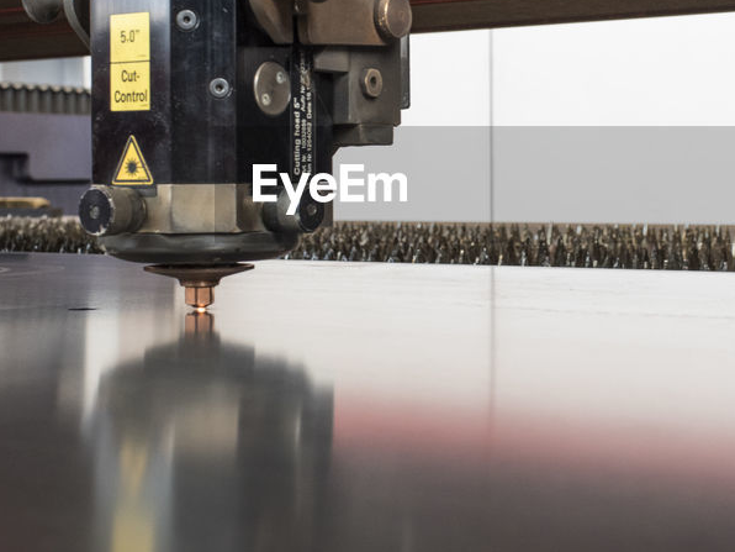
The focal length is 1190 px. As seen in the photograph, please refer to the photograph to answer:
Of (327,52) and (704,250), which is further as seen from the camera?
(704,250)

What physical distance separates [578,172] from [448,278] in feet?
5.85

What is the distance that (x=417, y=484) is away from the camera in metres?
0.42

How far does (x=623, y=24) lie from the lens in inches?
123

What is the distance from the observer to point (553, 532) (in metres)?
0.36

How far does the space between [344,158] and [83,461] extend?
346cm

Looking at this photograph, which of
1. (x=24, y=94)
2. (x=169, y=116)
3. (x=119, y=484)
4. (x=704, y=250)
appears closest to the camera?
(x=119, y=484)

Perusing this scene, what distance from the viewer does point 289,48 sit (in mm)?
722

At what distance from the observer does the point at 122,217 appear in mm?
675

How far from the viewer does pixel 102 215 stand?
0.67 metres

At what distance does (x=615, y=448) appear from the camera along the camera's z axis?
18.9 inches

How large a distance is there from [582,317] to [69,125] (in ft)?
15.9

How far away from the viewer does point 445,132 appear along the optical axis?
336 centimetres

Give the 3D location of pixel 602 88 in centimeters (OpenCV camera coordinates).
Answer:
(63, -50, 314)

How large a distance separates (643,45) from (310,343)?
247 centimetres

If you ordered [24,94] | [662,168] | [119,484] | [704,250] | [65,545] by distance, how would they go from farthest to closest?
[24,94] > [662,168] > [704,250] > [119,484] > [65,545]

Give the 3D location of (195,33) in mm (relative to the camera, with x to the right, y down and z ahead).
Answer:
(-98, -138, 682)

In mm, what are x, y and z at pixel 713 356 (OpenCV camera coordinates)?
(218, 51, 744)

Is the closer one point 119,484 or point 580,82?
point 119,484

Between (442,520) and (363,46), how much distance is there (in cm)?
45

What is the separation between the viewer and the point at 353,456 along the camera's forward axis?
1.55 feet

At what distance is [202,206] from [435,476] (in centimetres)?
30

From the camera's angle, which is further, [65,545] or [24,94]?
[24,94]
